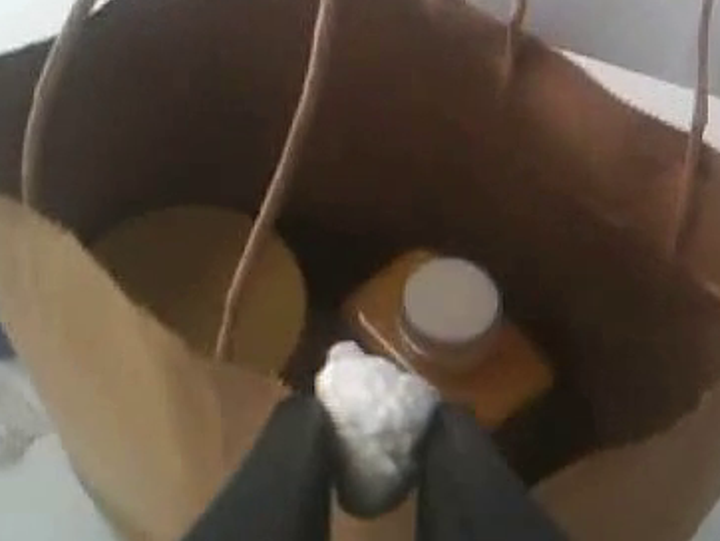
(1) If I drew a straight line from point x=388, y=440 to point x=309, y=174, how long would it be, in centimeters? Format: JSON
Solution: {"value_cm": 33.4}
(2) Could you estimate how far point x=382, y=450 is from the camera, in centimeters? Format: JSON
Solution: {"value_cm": 11.0}
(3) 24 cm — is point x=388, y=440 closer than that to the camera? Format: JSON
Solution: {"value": true}
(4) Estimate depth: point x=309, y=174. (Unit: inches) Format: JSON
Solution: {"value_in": 17.2}
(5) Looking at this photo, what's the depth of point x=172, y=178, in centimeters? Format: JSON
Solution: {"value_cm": 40.3}
